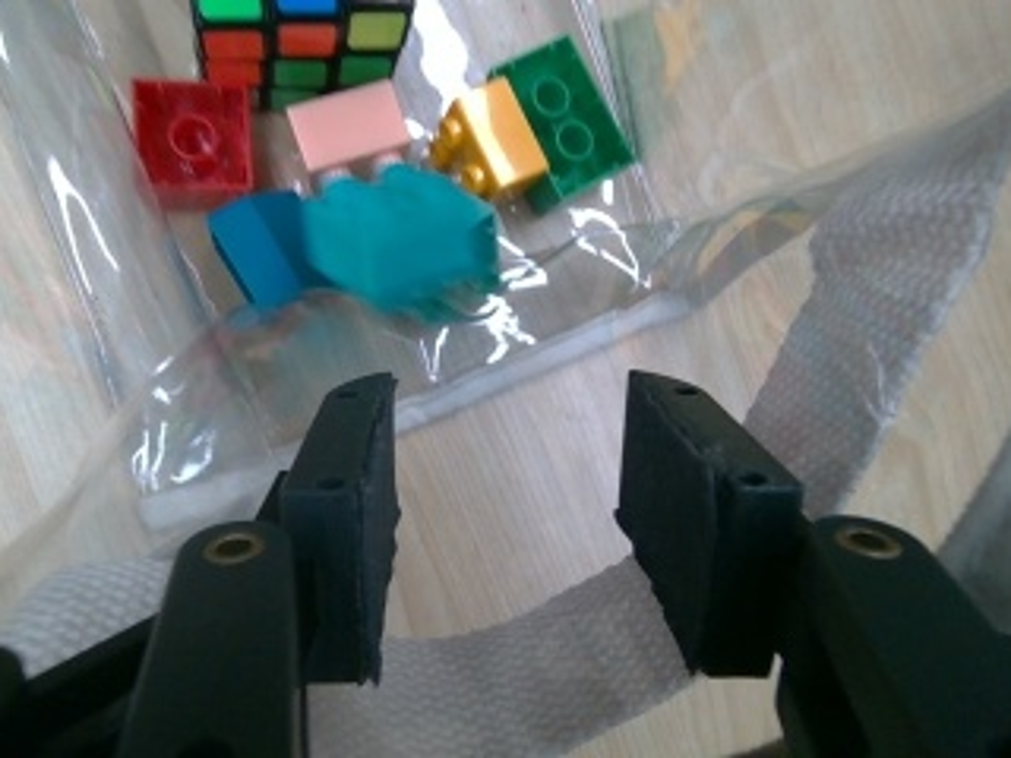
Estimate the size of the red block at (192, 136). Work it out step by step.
Real span ≈ 3.4 cm
Endpoints: (192, 83), (192, 206)
Span in pixels = 206 − 83 = 123 px
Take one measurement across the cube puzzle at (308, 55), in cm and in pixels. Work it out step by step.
Real span ≈ 5.2 cm
Endpoints: (200, 55), (396, 55)
Span in pixels = 396 − 200 = 196 px
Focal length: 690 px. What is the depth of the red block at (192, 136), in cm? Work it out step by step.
Depth = focal length × real span ÷ span in pixels = 690 × 3.4 ÷ 123 = 19.1 cm
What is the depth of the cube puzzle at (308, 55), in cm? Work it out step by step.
Depth = focal length × real span ÷ span in pixels = 690 × 5.2 ÷ 196 = 18.3 cm
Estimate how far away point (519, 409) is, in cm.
23.9
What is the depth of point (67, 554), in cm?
20.1
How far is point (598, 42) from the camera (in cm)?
25.3
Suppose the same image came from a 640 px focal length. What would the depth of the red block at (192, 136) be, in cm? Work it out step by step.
Depth = focal length × real span ÷ span in pixels = 640 × 3.4 ÷ 123 = 17.7 cm
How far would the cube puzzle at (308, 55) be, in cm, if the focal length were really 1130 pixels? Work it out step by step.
Depth = focal length × real span ÷ span in pixels = 1130 × 5.2 ÷ 196 = 30.0 cm
